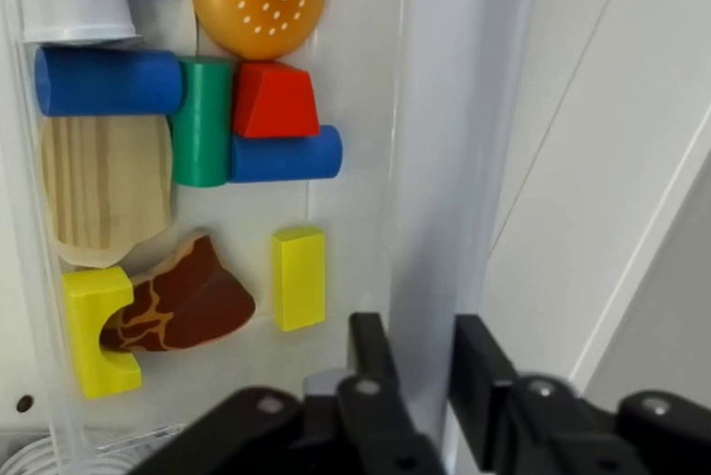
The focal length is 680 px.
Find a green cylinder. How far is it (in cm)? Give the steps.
Location: (200, 124)
Endpoints: (198, 186), (202, 58)
Span in the image = √((202 − 198)² + (186 − 58)²) = 128 px
Actual span ≈ 6.0 cm
Distance from the camera = focal length × actual span ÷ span in the image = 680 × 6.0 ÷ 128 = 31.9 cm
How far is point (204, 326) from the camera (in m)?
0.38
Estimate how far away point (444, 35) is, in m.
0.14
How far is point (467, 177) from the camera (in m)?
0.15
